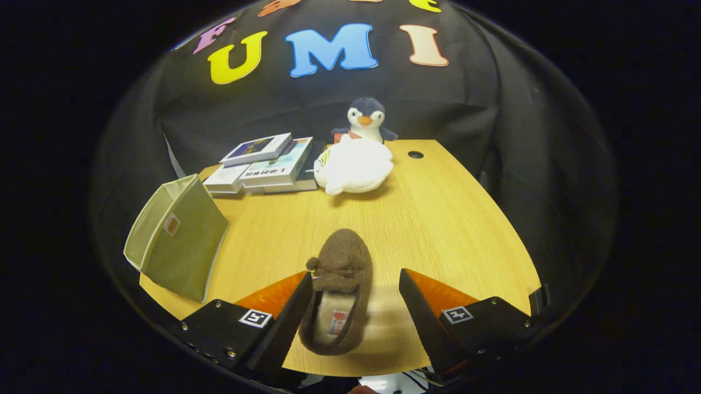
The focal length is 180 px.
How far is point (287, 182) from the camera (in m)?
0.440
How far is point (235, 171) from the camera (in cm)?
46.5
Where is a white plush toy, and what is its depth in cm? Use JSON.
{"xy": [354, 164], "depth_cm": 38.8}
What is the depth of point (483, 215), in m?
0.324
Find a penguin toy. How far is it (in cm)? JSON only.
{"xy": [366, 111], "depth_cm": 41.0}
